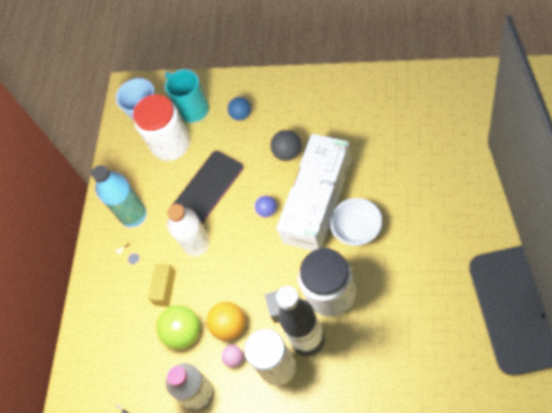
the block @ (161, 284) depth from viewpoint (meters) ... 1.39
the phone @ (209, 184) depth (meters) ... 1.50
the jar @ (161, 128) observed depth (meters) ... 1.45
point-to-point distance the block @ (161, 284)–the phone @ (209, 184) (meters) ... 0.23
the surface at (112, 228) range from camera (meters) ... 1.50
